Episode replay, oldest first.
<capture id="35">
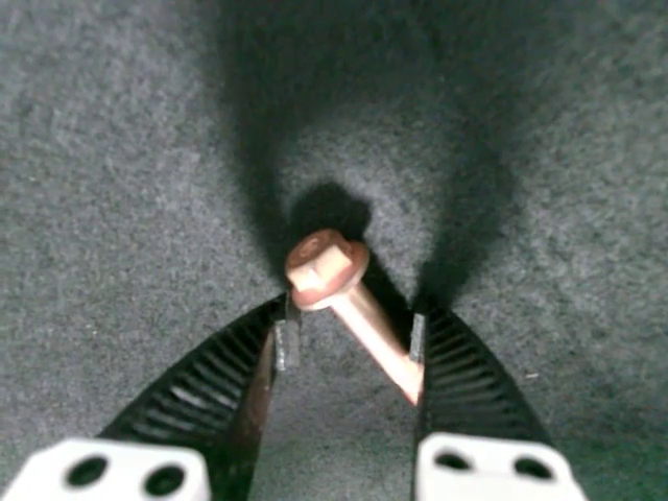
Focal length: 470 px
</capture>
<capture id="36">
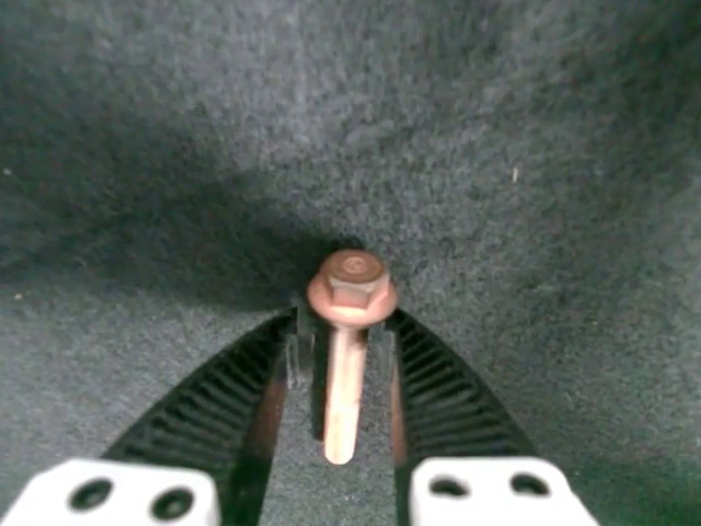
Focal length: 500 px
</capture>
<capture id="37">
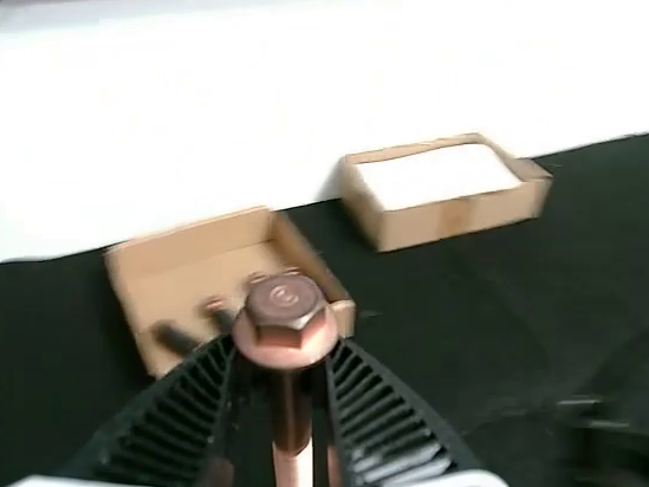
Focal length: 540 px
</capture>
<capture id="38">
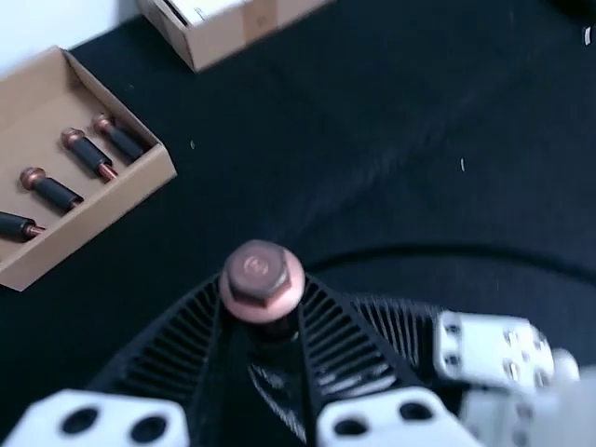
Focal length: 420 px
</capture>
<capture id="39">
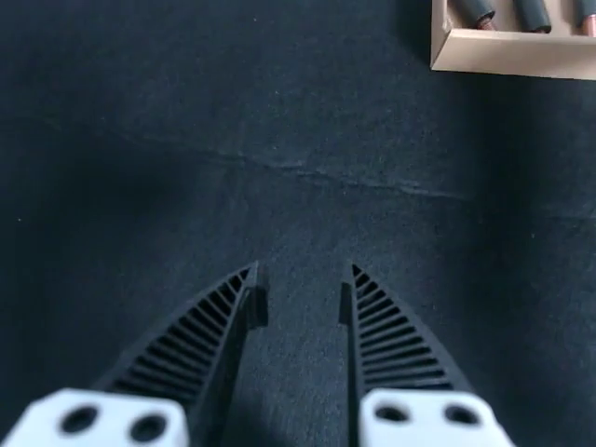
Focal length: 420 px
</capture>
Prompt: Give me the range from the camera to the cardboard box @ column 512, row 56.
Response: 27.0 cm

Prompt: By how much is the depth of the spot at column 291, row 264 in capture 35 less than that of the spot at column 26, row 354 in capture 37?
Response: 28.9 cm

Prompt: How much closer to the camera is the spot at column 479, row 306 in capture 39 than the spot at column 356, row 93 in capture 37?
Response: 25.2 cm

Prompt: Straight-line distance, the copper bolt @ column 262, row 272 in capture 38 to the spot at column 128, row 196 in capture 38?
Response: 20.8 cm

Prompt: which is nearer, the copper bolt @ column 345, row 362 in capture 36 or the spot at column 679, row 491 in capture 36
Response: The copper bolt @ column 345, row 362 in capture 36

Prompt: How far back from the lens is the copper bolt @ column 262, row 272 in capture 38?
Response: 10.4 cm

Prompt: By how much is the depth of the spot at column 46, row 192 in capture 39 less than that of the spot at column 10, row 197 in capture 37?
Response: 15.9 cm

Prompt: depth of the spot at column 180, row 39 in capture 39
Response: 30.0 cm

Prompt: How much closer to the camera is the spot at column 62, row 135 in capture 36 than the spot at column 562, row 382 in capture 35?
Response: 2.0 cm

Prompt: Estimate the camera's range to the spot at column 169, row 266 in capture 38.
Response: 27.9 cm

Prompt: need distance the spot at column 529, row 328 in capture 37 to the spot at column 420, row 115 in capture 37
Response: 24.1 cm

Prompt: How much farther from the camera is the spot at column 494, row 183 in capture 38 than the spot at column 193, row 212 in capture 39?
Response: 4.7 cm

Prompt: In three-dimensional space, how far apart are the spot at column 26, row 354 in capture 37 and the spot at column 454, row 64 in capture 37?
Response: 45.4 cm

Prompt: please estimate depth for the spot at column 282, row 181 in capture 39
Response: 27.8 cm

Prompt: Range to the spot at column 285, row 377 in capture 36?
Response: 11.9 cm

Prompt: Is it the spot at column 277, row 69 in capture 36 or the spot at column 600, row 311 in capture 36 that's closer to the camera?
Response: The spot at column 277, row 69 in capture 36

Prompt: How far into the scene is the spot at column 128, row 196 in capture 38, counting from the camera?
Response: 28.3 cm

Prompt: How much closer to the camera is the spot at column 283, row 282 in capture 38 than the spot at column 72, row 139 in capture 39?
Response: 18.4 cm

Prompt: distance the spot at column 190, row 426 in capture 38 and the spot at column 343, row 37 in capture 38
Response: 35.8 cm

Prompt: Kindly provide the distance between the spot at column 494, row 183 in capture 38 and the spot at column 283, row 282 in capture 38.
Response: 27.2 cm

